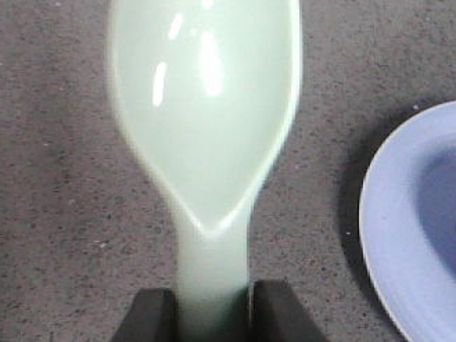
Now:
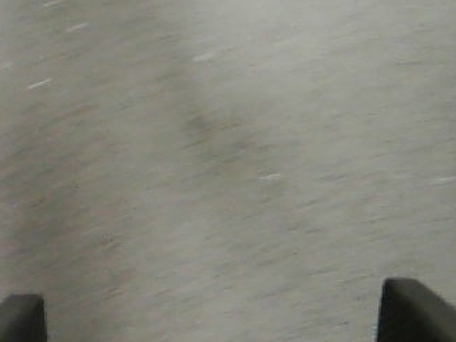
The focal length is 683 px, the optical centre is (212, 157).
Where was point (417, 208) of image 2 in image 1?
[291, 149]
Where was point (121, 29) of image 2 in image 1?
[86, 9]
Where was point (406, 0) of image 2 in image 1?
hidden
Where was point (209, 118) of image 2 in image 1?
hidden
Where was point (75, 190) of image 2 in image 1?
[40, 112]
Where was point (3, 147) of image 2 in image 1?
out of view
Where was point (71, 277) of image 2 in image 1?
[30, 172]
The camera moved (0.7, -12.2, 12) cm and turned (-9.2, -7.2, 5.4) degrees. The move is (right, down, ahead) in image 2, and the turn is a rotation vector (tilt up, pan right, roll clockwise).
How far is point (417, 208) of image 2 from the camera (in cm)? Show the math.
Match in image 1: (291, 149)
Lens distortion: small
With the camera's turn undone = (291, 149) rotated by (9.2, 7.2, -5.4) degrees = (375, 25)
Shift in y = 25 - 208 = -183 px
Pixels from centre = 25 - 157 = -132 px
Depth = (focal length * move down - pixels from centre * move ahead) / shift = (683 * (-12.2) - (-132) * 12) / (-183) = (-8332.6 - (-1584)) / (-183) = -6748.6 / (-183) = 36.9 cm
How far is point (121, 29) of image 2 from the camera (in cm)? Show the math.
Match in image 1: (86, 9)
Lens distortion: small
With the camera's turn undone = (86, 9) rotated by (9.2, 7.2, -5.4) degrees = (150, -98)
Shift in y = -98 - 29 = -127 px
Pixels from centre = -98 - 157 = -255 px
Depth = (focal length * move down - pixels from centre * move ahead) / shift = (683 * (-12.2) - (-255) * 12) / (-127) = (-8332.6 - (-3060)) / (-127) = -5272.6 / (-127) = 41.5 cm
